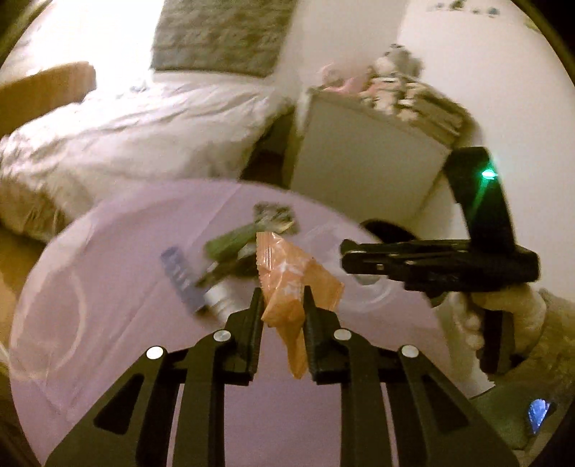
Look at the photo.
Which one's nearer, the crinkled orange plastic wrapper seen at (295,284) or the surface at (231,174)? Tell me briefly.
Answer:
Closer: the crinkled orange plastic wrapper seen at (295,284)
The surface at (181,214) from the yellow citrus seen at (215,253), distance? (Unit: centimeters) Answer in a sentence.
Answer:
I can't see the yellow citrus here.
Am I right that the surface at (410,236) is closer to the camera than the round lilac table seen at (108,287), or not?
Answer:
no
